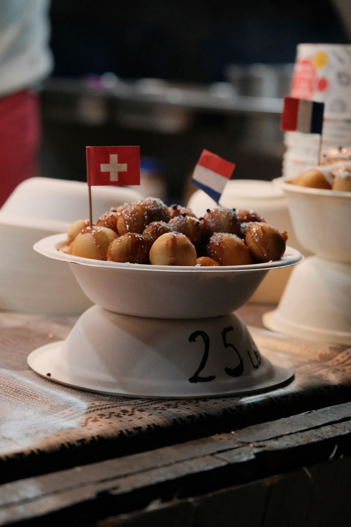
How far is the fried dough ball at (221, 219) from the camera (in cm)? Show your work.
Endpoints: (204, 221), (239, 221)
Actual span ≈ 2.0 cm
Span in pixels = 239 − 204 = 35 px
Focal length ≈ 1470 px
Depth = focal length × actual span / span in pixels = 1470 × 2.0 / 35 = 84.0 cm
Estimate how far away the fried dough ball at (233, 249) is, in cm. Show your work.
Endpoints: (206, 253), (250, 253)
Actual span ≈ 2.4 cm
Span in pixels = 250 − 206 = 44 px
Depth = focal length × actual span / span in pixels = 1470 × 2.4 / 44 = 80.2 cm
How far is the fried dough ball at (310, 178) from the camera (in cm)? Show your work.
Endpoints: (288, 182), (331, 186)
Actual span ≈ 2.8 cm
Span in pixels = √((331 − 288)² + (186 − 182)²) = 43 px
Depth = focal length × actual span / span in pixels = 1470 × 2.8 / 43 = 95.7 cm
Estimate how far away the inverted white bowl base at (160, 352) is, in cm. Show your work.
Endpoints: (28, 356), (294, 372)
Actual span ≈ 15.0 cm
Span in pixels = √((294 − 28)² + (372 − 356)²) = 266 px
Depth = focal length × actual span / span in pixels = 1470 × 15.0 / 266 = 82.9 cm
